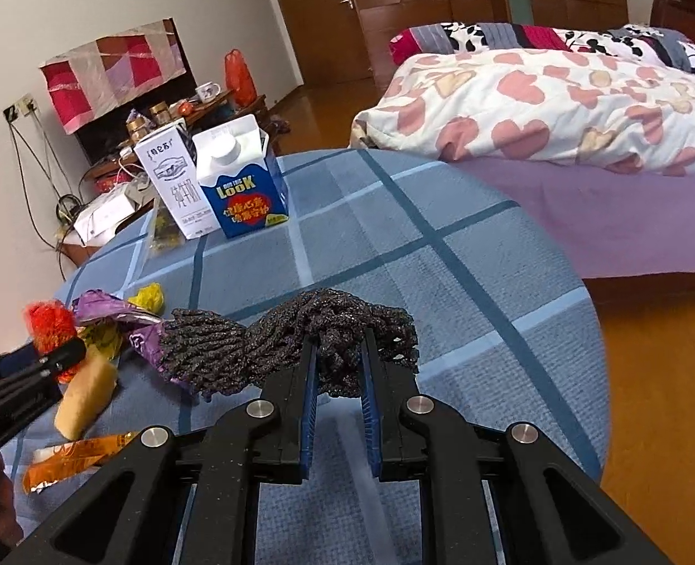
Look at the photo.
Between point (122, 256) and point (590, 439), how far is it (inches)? 19.6 in.
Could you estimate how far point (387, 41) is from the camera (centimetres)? 259.6 cm.
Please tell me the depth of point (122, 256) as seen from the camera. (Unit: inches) 15.0 in.
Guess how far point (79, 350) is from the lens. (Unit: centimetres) 18.9 cm.
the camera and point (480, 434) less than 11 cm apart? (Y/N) Y.
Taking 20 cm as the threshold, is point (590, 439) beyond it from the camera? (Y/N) N.
